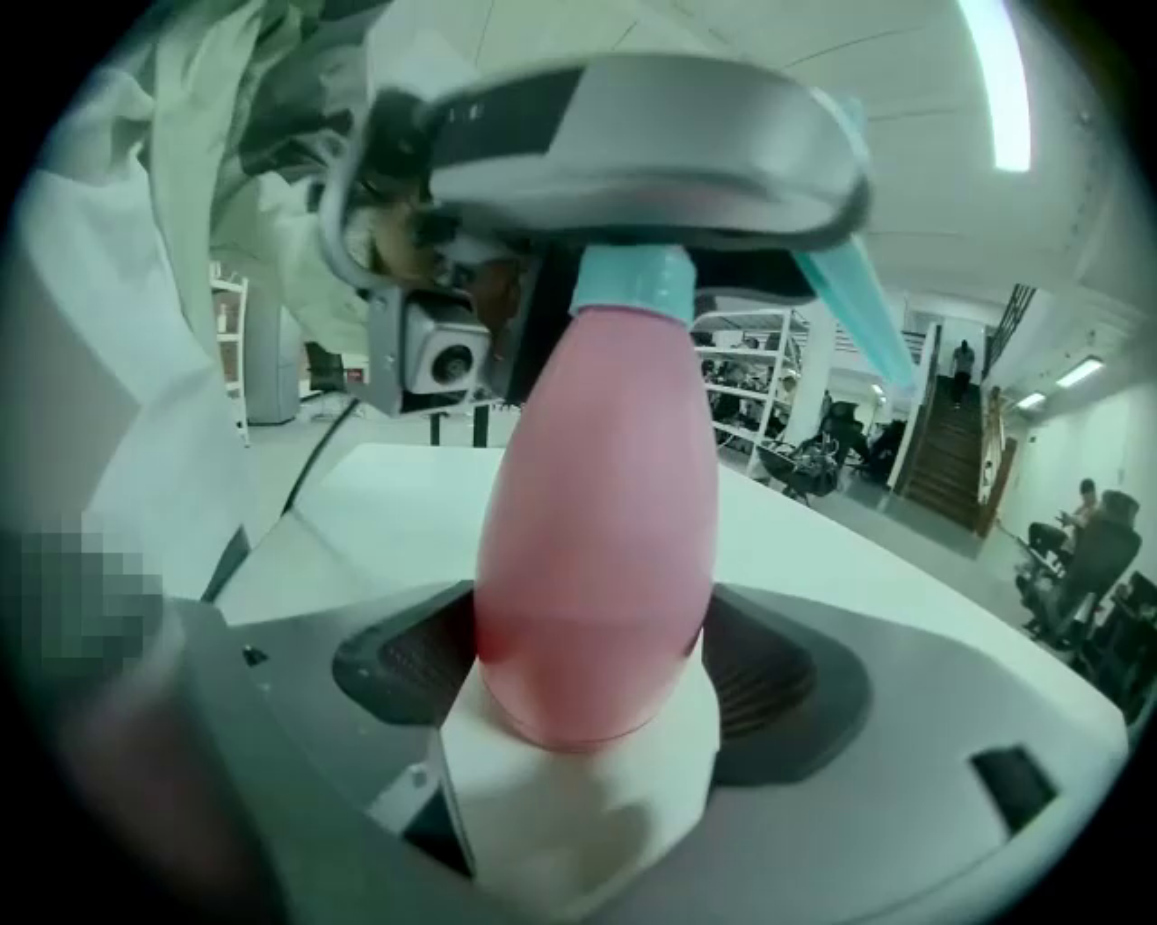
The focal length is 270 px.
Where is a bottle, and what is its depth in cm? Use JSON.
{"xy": [597, 557], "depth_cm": 5.4}
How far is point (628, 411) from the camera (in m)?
0.06
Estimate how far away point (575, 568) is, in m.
0.05
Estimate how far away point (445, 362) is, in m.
0.08
